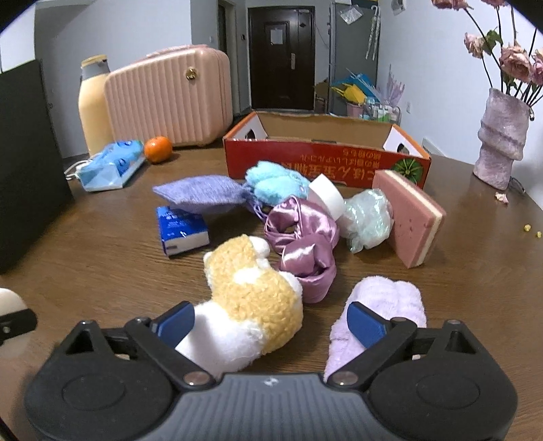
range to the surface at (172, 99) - 460 mm
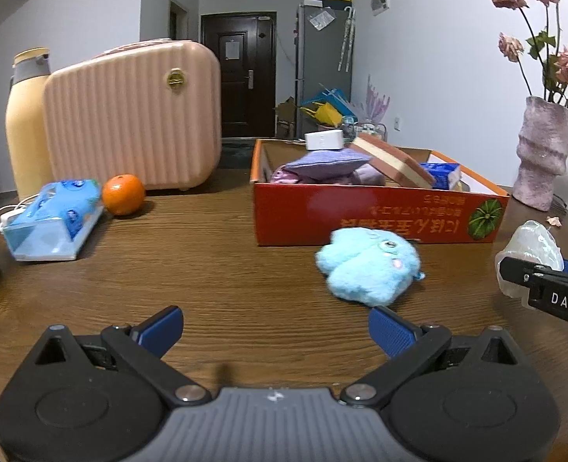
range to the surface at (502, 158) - 814 mm
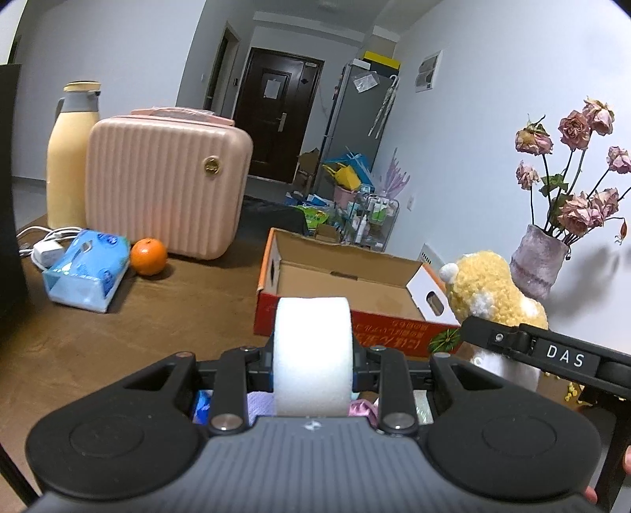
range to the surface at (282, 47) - 3704 mm
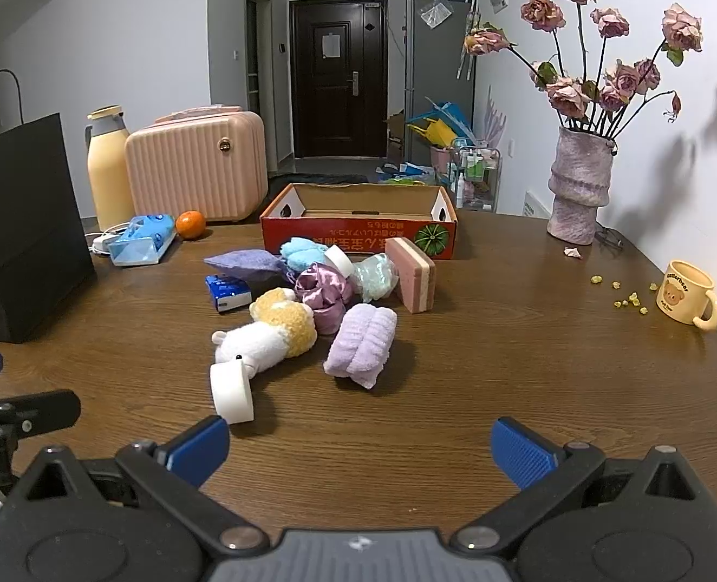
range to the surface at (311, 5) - 4034 mm
